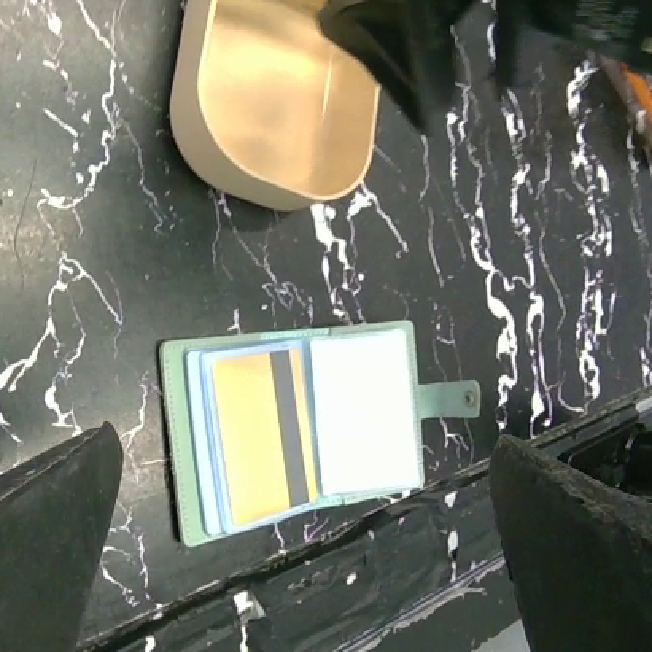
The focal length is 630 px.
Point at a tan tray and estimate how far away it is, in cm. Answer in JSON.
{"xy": [274, 108], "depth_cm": 34.3}
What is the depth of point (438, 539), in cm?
42.7
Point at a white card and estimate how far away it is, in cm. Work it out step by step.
Location: (364, 415)
Edge pixels: (358, 335), (372, 490)
Apparent size = √((372 − 358)² + (490 − 335)²) = 156 px
True size ≈ 9.2 cm
Depth = focal length × true size ÷ apparent size = 630 × 9.2 ÷ 156 = 37.2 cm
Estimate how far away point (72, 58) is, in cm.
28.6
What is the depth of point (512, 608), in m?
0.466
